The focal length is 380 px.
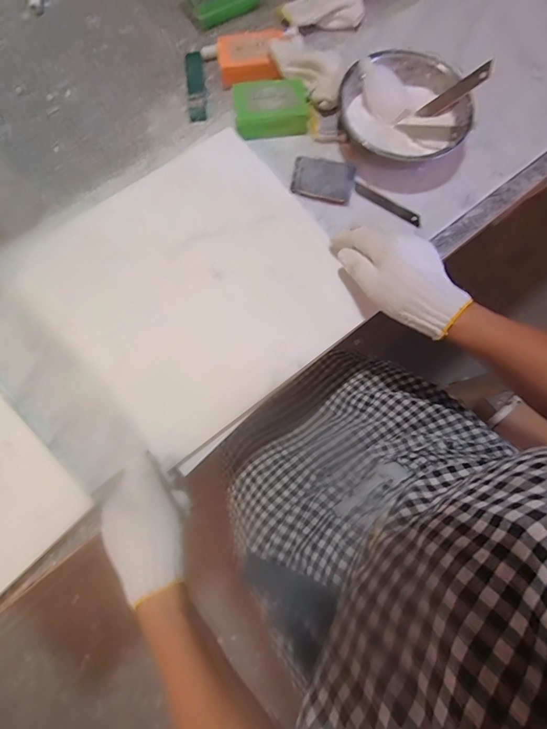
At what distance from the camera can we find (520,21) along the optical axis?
570mm

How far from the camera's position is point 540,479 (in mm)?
200

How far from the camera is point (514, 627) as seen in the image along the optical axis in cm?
15.3

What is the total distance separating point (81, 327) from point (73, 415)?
95mm

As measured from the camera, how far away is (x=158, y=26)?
0.553 meters

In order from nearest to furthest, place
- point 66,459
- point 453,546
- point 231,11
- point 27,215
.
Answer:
point 453,546
point 66,459
point 27,215
point 231,11

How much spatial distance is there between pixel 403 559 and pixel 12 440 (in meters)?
0.388

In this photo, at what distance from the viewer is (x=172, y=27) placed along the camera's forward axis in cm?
55.2

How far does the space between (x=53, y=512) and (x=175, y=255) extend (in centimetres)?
29.9

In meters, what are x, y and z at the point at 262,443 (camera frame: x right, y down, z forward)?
(-0.015, 0.111, 0.531)

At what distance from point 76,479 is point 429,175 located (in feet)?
1.791

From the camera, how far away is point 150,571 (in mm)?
300

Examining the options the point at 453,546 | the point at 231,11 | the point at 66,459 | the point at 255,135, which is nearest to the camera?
the point at 453,546

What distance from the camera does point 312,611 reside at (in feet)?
1.104

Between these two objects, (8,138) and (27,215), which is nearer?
(27,215)

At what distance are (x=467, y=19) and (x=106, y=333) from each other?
0.670 meters

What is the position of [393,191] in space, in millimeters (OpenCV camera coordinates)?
(154, -222, 485)

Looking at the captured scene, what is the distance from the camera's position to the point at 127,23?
1.813ft

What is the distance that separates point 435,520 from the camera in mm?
215

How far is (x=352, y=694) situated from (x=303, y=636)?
16.6 cm

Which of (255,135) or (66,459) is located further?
(255,135)

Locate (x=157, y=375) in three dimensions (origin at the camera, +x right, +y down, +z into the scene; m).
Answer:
(-0.123, 0.011, 0.404)

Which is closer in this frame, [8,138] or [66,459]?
[66,459]
